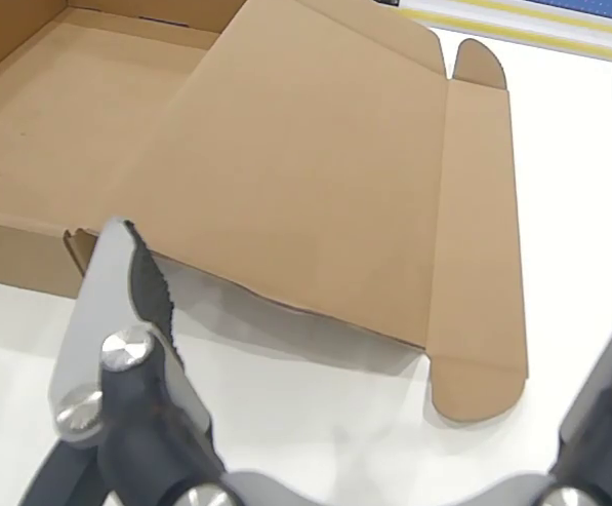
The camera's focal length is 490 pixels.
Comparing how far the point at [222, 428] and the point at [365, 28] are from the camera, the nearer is the point at [222, 428].
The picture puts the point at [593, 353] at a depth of 30.5 centimeters.
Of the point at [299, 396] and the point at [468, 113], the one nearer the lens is the point at [299, 396].
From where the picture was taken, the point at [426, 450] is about 27.4 centimeters away.
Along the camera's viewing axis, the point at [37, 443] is 27.8 centimeters out.
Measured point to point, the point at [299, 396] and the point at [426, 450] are 7.6 centimeters apart.
